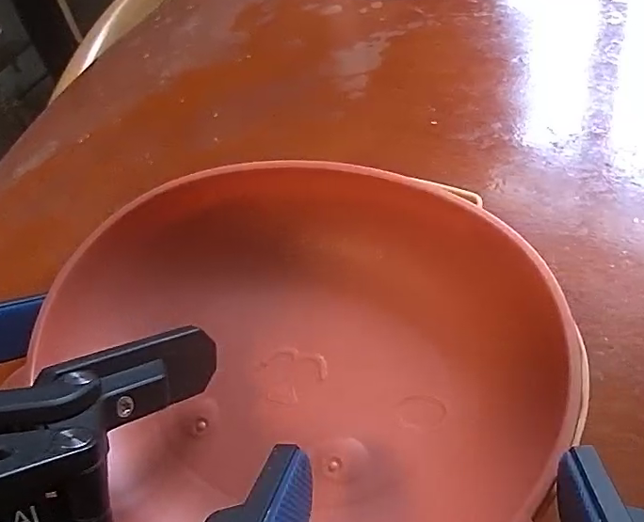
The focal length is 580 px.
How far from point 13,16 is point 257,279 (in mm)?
1712

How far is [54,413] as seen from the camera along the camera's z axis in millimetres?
108

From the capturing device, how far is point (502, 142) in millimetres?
226

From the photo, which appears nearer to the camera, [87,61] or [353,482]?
[353,482]

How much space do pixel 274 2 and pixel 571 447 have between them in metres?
0.336

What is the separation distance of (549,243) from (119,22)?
48.8 cm

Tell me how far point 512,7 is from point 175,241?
0.758 ft

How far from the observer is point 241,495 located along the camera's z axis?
0.149 meters

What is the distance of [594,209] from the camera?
0.194 m

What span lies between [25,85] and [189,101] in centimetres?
157.2

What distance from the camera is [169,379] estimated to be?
14.6 centimetres

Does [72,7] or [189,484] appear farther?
[72,7]

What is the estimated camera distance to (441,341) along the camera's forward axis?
160 millimetres

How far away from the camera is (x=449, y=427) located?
14.5 centimetres

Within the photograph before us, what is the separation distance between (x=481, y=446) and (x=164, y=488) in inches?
3.45

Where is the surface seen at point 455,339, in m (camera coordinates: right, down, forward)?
(0.037, 0.022, 0.158)

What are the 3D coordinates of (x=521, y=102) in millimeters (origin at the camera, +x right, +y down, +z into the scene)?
(85, -72, 240)

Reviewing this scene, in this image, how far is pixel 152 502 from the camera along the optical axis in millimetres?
145

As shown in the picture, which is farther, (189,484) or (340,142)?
(340,142)

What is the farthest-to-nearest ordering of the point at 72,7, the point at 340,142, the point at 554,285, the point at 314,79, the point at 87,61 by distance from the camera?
1. the point at 72,7
2. the point at 87,61
3. the point at 314,79
4. the point at 340,142
5. the point at 554,285

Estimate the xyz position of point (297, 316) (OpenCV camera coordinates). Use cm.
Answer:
(-0.8, 1.7, 17.8)

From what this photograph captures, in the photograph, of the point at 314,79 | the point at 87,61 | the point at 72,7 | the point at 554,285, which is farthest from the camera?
the point at 72,7

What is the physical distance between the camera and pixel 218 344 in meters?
0.177
